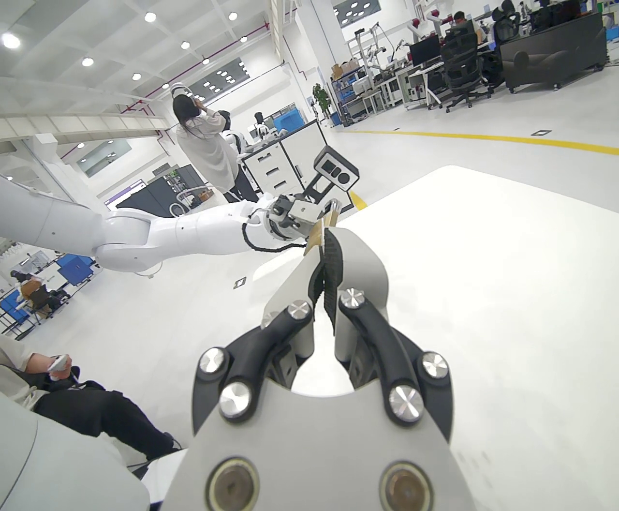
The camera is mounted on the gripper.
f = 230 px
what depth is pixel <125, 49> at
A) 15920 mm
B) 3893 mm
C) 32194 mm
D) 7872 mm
B) 3893 mm
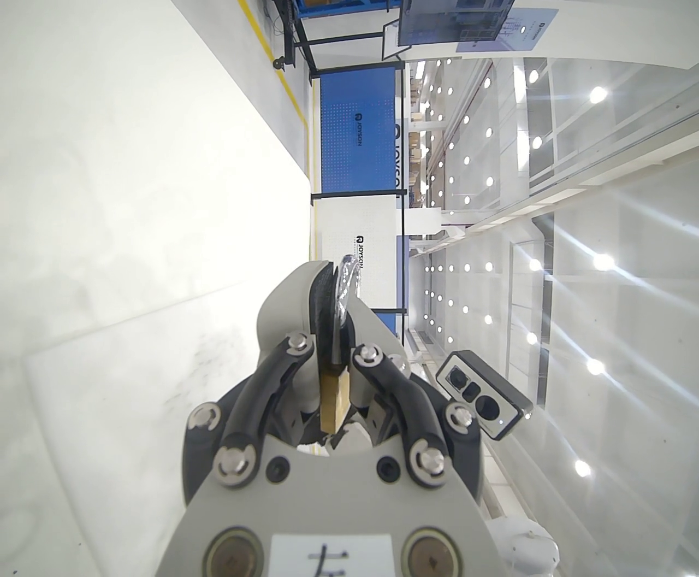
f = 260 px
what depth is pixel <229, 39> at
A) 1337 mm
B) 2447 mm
A) 1337 mm
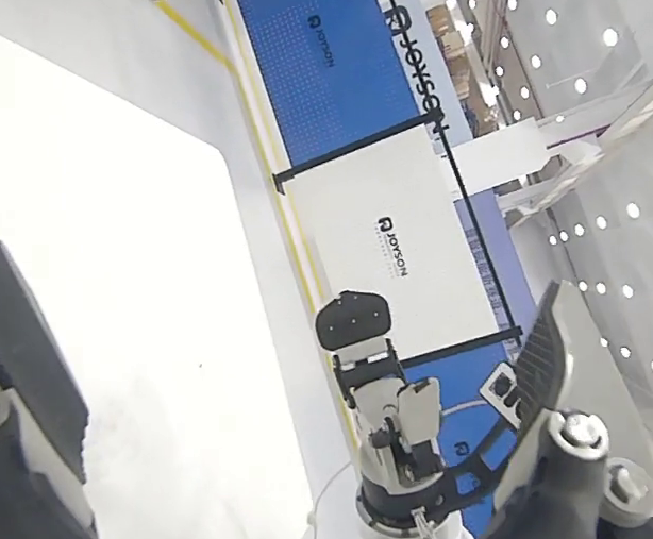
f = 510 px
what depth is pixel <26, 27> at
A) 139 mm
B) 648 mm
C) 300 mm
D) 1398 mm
D) 1398 mm
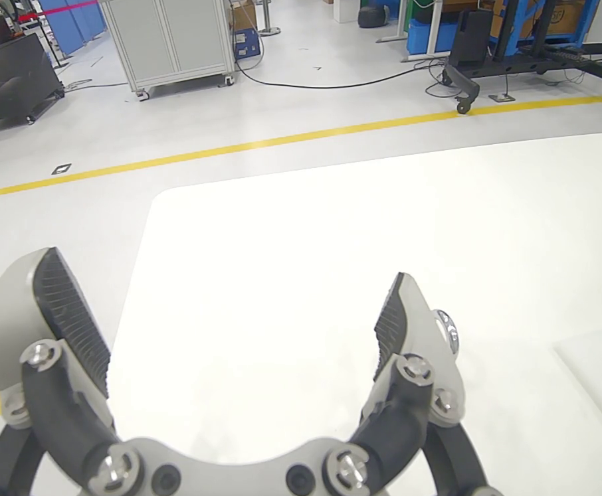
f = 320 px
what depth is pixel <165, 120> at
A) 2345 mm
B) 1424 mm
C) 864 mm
A) 2345 mm
